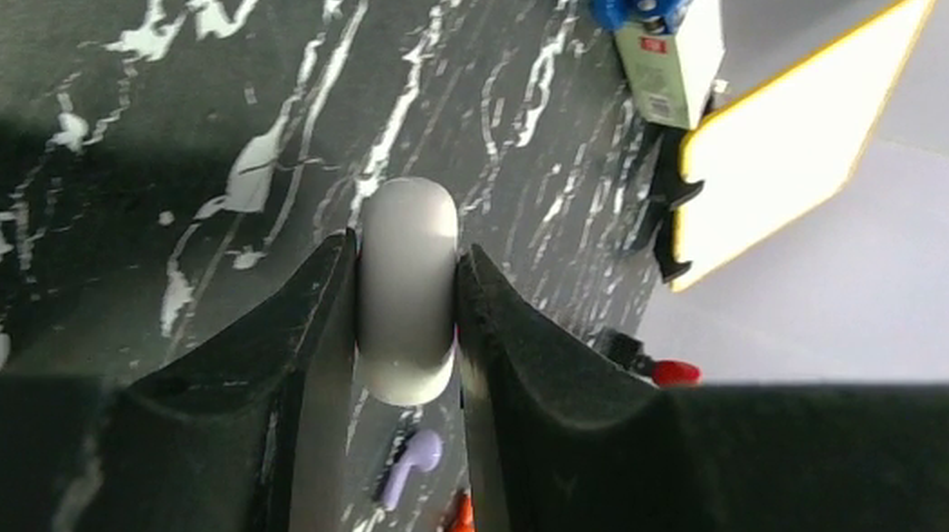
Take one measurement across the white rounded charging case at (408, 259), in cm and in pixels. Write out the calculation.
True span ≈ 4.6 cm
Edges: (408, 178), (408, 406)
Span in pixels = 406 - 178 = 228 px
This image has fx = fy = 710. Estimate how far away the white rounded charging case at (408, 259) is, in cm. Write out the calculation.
Depth = focal length × true span / span in pixels = 710 × 4.6 / 228 = 14.3 cm
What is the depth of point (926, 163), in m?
0.732
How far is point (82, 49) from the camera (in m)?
0.109
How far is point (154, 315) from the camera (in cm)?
13.9
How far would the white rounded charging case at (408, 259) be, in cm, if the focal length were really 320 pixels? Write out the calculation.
Depth = focal length × true span / span in pixels = 320 × 4.6 / 228 = 6.5 cm
